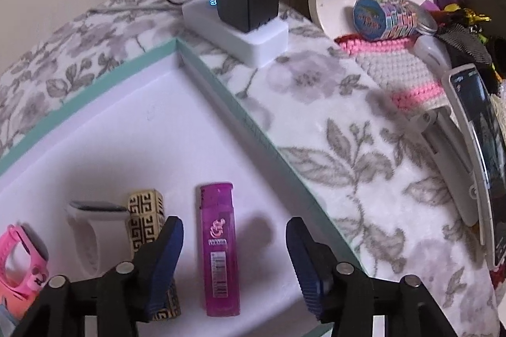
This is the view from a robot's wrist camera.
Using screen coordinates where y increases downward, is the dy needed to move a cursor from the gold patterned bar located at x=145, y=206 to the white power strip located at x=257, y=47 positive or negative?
Negative.

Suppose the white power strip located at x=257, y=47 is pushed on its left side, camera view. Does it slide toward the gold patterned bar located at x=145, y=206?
No.

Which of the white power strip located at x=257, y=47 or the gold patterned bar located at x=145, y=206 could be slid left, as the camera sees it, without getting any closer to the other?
The gold patterned bar.

